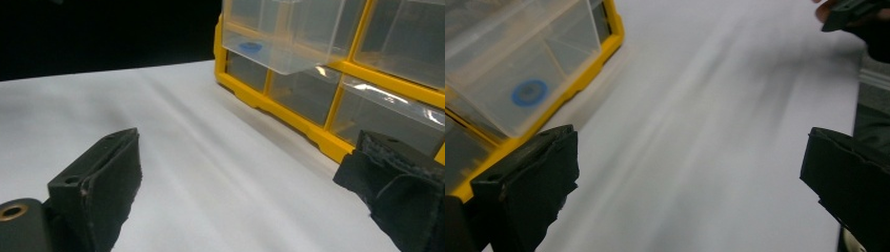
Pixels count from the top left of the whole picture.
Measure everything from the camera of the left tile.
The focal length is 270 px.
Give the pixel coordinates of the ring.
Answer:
(250, 44)

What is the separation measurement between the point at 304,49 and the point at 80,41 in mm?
794

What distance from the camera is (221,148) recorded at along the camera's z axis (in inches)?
13.80

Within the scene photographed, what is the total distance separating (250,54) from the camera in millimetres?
308

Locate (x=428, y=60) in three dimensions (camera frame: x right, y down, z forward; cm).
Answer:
(19.3, -6.1, 25.4)

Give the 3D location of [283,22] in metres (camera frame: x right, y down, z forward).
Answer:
(0.058, -0.098, 0.255)

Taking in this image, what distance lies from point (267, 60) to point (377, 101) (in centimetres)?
12.6

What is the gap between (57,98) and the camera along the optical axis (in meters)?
0.430

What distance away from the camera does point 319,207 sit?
27.6cm

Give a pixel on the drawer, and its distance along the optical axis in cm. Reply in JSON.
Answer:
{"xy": [291, 24], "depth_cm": 25.0}

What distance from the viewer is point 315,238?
24.1 centimetres

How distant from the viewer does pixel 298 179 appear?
0.311 metres

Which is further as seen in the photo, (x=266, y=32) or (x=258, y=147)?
(x=258, y=147)

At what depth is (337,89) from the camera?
13.10 inches

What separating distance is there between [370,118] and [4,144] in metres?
0.434

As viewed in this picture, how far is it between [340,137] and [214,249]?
220 mm

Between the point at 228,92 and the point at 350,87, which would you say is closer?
the point at 350,87

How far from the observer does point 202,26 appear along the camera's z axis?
0.920 m

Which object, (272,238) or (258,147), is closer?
(272,238)
